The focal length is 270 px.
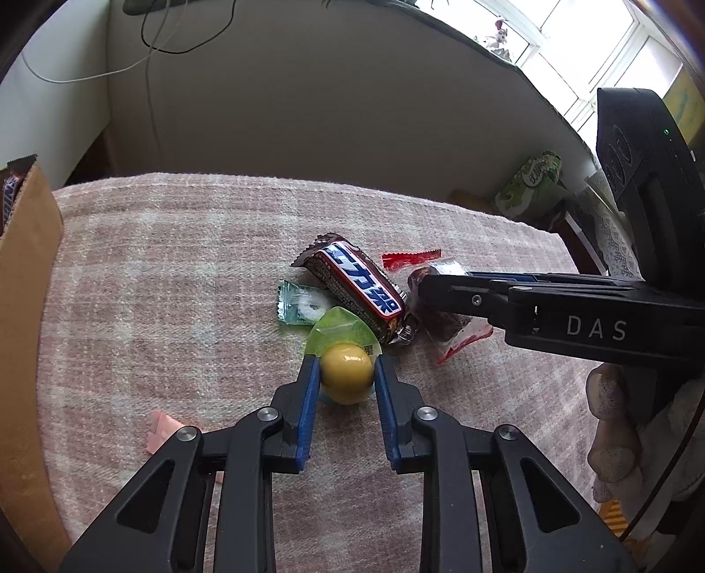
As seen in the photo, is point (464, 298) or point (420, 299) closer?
point (464, 298)

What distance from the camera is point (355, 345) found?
12.5 centimetres

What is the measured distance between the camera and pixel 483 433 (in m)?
0.069

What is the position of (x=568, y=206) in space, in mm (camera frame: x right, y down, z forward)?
(817, -319, 719)

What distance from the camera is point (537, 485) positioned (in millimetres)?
44

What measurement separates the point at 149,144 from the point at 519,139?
94.7cm

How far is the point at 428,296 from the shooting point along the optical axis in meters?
0.138

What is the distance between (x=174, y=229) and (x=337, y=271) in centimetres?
10.7

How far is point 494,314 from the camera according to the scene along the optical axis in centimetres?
10.3

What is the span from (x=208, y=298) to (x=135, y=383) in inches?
2.41

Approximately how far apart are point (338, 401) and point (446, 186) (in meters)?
0.776

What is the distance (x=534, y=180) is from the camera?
633mm

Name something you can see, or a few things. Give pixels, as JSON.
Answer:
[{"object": "clear green wrapper", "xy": [346, 373]}]

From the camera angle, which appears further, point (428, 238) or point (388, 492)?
point (428, 238)

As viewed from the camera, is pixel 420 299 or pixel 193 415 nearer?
pixel 193 415

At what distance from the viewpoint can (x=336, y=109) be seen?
1.534 ft

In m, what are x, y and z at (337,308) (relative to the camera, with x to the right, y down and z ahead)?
(-0.005, 0.008, 0.135)

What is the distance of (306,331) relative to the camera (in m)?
0.143
